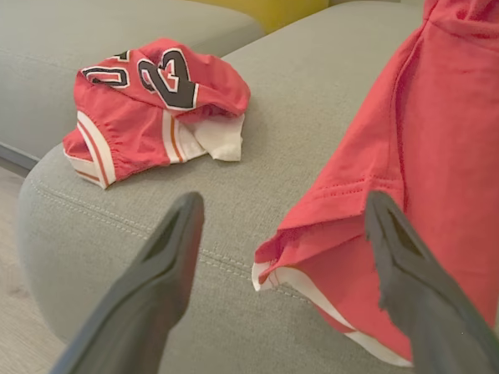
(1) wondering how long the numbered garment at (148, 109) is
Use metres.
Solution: 0.183 m
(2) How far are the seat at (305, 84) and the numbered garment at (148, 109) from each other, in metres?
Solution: 0.237 m
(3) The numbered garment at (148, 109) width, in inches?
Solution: 4.7 in
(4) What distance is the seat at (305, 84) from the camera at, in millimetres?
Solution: 568 mm
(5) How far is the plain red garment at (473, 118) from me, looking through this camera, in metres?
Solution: 0.175 m
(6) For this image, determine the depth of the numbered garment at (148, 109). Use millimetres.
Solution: 401 mm
